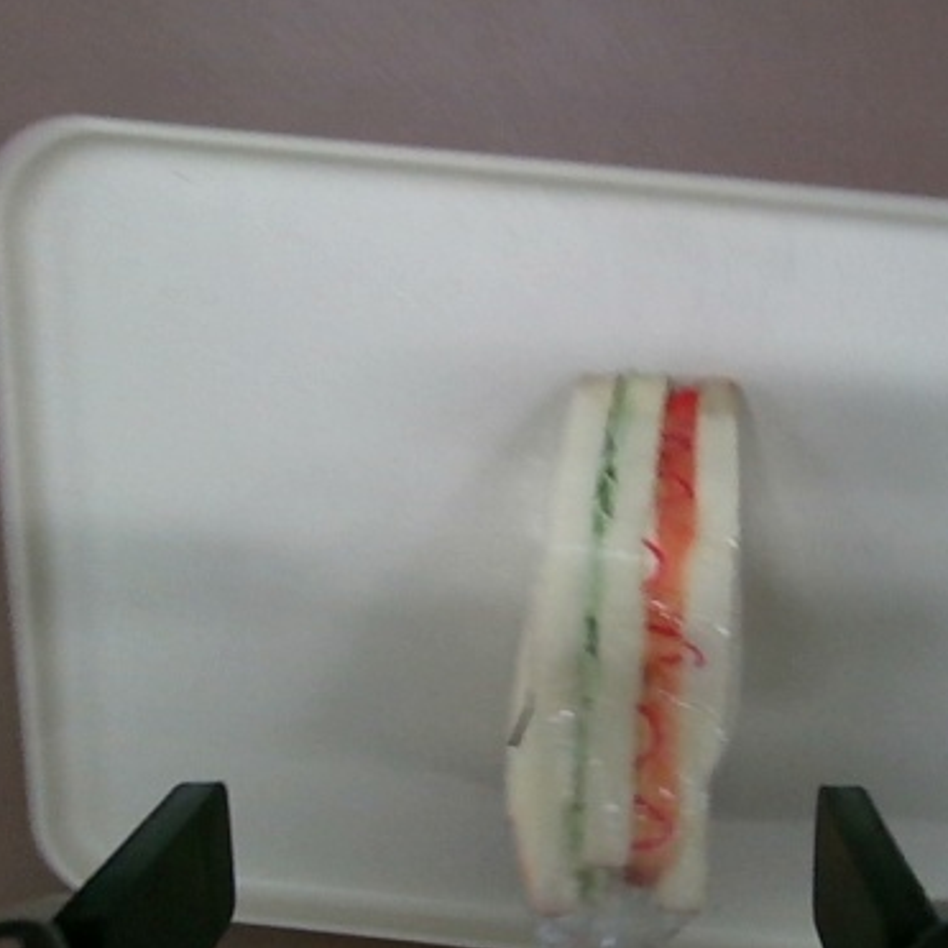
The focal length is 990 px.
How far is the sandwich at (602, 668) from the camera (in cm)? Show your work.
Actual size ≈ 5.8 cm
Edges: (517, 660), (736, 681)
Size in the image = √((736 − 517)² + (681 − 660)²) = 220 px
Depth = focal length × actual size ÷ size in the image = 990 × 5.8 ÷ 220 = 26.1 cm
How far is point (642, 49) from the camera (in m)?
0.274
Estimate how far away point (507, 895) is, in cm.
35.2
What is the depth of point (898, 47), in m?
0.272
